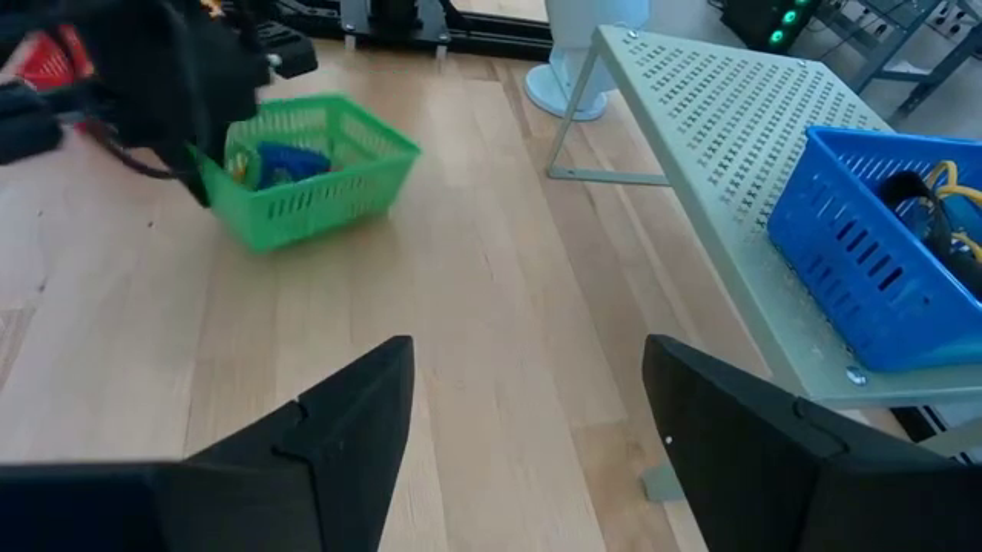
* **gripper lateral delta to the blue bin at pixel (x=901, y=308):** right: 15.6 cm
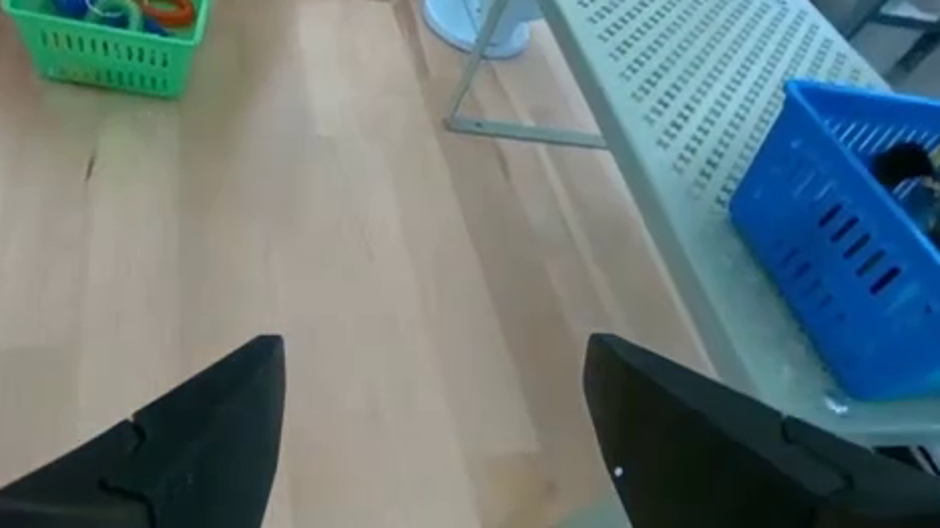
* **gripper lateral delta to the blue bin at pixel (x=910, y=338):** right: 15.3 cm
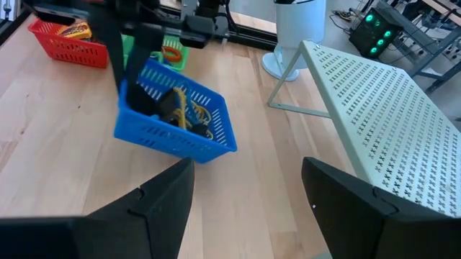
* **gripper lateral delta to the red basket at pixel (x=79, y=51):** left: 26.4 cm
